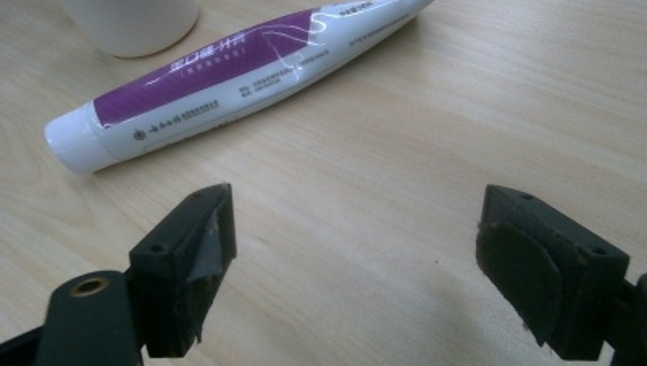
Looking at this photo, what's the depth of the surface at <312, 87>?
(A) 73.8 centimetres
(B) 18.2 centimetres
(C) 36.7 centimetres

(B) 18.2 centimetres

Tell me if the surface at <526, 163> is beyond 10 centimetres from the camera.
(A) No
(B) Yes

(B) Yes

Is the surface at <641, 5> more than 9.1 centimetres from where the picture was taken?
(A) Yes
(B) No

(A) Yes

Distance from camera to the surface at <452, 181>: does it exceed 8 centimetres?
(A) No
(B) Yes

(B) Yes

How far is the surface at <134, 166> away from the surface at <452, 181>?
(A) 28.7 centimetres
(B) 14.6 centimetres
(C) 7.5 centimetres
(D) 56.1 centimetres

(B) 14.6 centimetres

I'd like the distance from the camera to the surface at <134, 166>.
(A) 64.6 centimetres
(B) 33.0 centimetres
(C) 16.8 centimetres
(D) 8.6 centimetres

(C) 16.8 centimetres

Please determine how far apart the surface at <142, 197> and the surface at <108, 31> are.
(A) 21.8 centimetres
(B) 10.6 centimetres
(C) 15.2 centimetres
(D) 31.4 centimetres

(B) 10.6 centimetres

